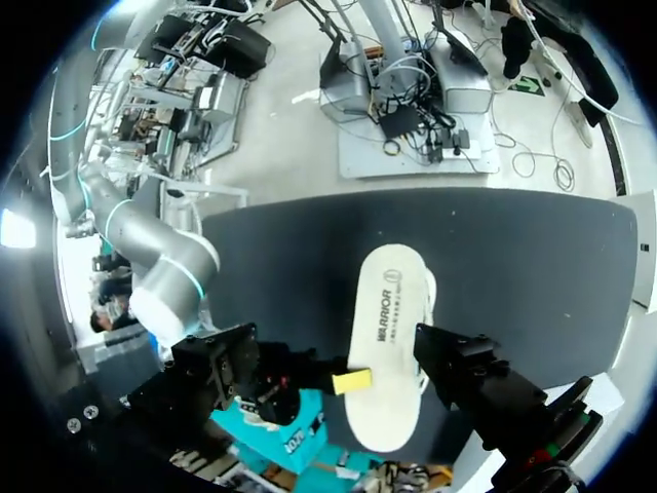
Operator: Compared with the spot at pixel (184,106), is the spot at pixel (475,253) farther from the camera?
Robot: no
Operator: What is the depth value of the spot at pixel (438,256)? A rough figure will do.
Robot: 0.31 metres
Operator: Estimate depth: the spot at pixel (252,87). A rough figure will do.
Robot: 1.41 metres
Operator: how far apart the spot at pixel (475,253) and the spot at pixel (486,350)
A rough figure will do.
Robot: 0.28 metres
Operator: depth check: the spot at pixel (486,350) vs the spot at pixel (345,127), which is farther
Robot: the spot at pixel (345,127)
